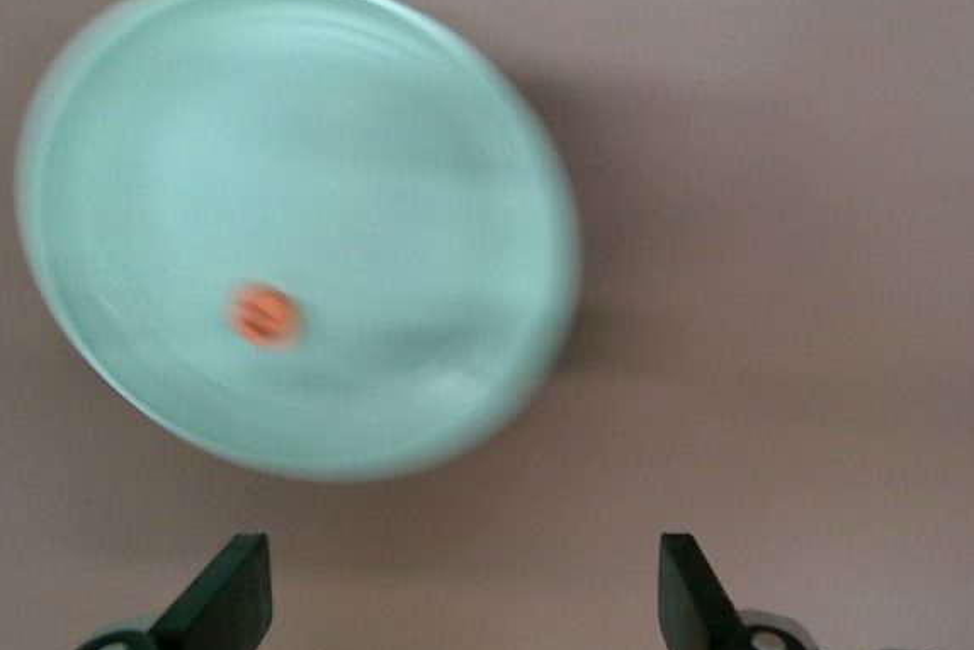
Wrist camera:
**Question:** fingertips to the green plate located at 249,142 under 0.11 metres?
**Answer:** No

